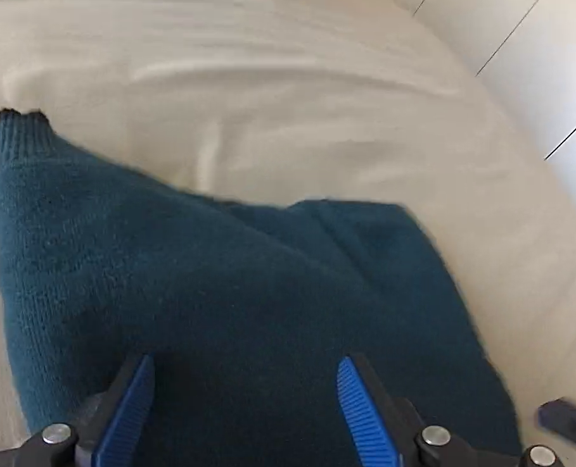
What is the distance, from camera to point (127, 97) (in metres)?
0.252

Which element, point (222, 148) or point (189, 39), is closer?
point (222, 148)

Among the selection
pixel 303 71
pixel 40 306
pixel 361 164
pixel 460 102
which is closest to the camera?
pixel 40 306

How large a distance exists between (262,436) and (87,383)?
0.185 feet

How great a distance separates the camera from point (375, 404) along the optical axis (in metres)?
0.086

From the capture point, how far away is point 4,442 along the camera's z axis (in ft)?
0.349

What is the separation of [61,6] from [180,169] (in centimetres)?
25.6

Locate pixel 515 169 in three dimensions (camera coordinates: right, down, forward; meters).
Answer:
(0.397, -0.115, 0.587)

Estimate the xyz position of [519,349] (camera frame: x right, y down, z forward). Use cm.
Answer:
(22.0, 10.3, 30.5)

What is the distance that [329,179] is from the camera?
301 millimetres

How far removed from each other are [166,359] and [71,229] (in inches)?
2.08

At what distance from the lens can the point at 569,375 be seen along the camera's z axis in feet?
1.087

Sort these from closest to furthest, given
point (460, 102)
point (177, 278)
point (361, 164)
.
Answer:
1. point (177, 278)
2. point (361, 164)
3. point (460, 102)

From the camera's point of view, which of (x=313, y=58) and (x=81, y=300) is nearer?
(x=81, y=300)

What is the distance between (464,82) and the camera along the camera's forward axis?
0.770 m

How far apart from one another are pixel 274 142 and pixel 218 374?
0.704 feet

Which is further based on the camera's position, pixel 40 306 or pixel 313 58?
pixel 313 58

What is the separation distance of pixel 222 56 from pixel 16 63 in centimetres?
19.0

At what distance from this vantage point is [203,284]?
12.6 centimetres

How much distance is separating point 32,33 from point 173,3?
7.36 inches

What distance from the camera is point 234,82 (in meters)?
0.323

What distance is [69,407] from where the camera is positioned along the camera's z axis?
8.7 centimetres

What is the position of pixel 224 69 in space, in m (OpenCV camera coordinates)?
(-0.054, -0.150, 0.329)
